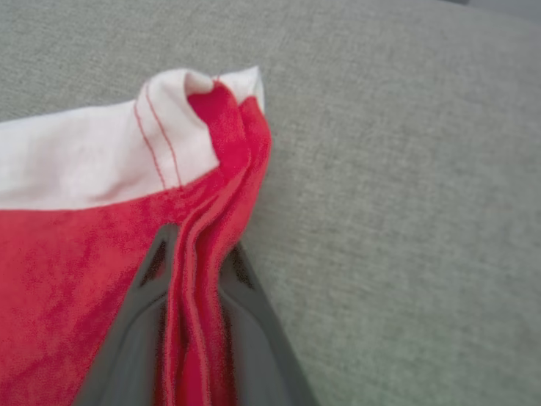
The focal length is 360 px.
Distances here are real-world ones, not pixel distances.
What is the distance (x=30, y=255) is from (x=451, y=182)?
11.4cm

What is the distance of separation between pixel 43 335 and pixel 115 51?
0.100 metres

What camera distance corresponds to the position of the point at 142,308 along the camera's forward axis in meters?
0.067

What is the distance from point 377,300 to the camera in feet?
0.294

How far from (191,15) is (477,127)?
105 millimetres

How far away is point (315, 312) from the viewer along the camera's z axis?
0.285ft

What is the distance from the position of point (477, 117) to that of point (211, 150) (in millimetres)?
80

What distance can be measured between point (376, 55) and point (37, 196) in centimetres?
11.8

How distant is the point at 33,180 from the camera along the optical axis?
9.5 cm

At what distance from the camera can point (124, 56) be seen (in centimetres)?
12.3

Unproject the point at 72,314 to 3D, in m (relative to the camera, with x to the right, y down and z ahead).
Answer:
(-0.047, 0.027, 0.078)

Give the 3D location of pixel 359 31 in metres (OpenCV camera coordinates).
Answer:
(0.031, -0.061, 0.137)

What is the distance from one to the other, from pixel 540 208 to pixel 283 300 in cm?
7.1

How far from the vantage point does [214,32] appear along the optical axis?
5.21 inches

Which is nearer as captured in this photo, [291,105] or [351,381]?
[351,381]

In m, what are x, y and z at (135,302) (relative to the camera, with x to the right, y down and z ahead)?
(-0.027, 0.020, 0.068)

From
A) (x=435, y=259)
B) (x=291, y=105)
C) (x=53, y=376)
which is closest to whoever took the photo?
(x=53, y=376)

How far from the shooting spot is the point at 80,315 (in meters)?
0.078

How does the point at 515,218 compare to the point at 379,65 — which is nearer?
the point at 515,218

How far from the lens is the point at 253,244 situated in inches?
3.68

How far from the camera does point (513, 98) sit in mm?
124

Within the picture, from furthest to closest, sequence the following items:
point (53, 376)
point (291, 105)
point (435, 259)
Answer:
point (291, 105) > point (435, 259) > point (53, 376)

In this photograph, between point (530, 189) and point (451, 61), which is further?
point (451, 61)
